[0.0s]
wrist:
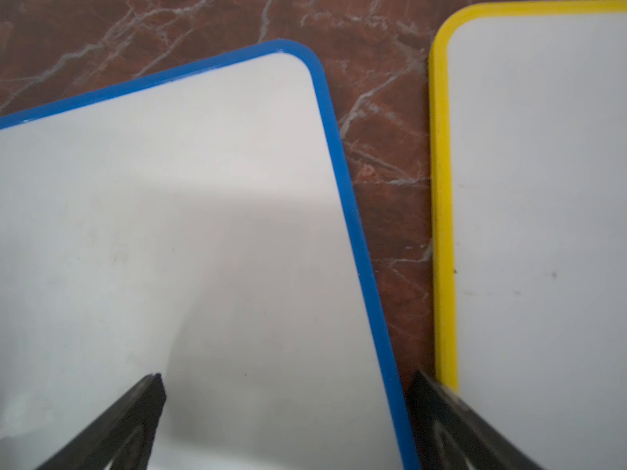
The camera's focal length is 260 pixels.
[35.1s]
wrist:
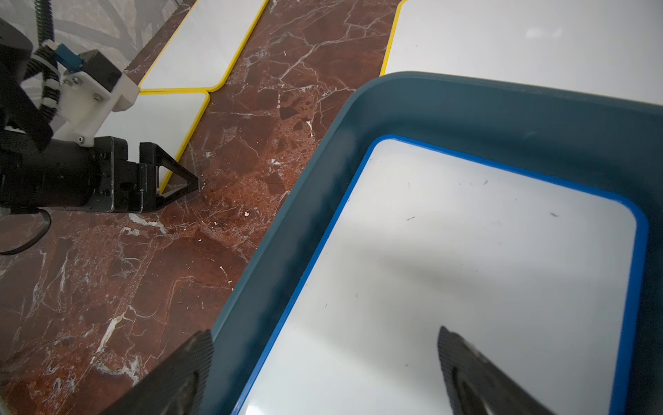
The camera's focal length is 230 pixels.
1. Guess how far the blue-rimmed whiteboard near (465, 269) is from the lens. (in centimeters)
Around 18.1 centimeters.
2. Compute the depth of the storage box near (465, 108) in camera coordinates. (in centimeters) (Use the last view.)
About 20.0 centimeters.
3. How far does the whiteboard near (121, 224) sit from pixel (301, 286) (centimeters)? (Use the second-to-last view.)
~8.5 centimeters
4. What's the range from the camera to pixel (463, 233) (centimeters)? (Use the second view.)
I'd estimate 19.2 centimeters.
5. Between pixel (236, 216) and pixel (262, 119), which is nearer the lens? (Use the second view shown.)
The nearer one is pixel (236, 216).
